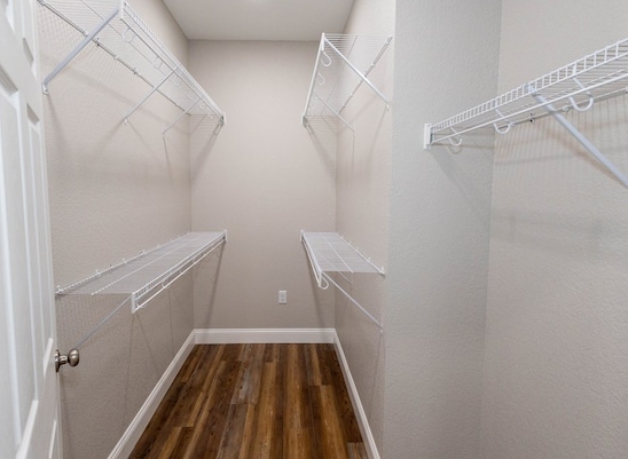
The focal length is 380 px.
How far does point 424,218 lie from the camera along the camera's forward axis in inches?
60.8

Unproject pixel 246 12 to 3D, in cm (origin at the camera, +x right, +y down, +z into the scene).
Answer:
(-45, -148, 260)

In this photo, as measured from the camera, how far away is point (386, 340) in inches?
63.0

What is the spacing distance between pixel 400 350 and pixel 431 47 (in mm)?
1238

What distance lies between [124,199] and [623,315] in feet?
6.51

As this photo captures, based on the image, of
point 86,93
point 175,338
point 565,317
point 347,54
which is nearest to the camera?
point 565,317

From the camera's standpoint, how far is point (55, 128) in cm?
136

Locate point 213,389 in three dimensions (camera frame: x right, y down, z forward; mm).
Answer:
(-668, 1074, 2592)

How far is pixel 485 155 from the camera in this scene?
60.2 inches

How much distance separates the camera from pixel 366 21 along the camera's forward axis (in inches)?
78.4

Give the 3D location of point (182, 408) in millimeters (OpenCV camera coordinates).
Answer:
(-798, 1092, 2372)

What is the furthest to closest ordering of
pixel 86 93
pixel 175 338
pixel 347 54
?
pixel 175 338 > pixel 347 54 > pixel 86 93

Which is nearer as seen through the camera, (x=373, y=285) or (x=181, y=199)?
(x=373, y=285)

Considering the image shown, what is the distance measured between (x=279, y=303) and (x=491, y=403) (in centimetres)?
208

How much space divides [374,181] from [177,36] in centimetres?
198

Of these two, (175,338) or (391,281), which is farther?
(175,338)

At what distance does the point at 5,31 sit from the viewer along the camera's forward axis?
1.89 ft

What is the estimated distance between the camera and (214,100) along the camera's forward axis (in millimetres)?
3145

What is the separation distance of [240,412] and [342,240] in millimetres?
1280

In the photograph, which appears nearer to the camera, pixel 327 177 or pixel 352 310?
pixel 352 310

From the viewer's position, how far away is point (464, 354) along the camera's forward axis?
1.60m

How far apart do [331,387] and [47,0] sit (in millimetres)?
2472

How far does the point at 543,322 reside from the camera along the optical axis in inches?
47.3
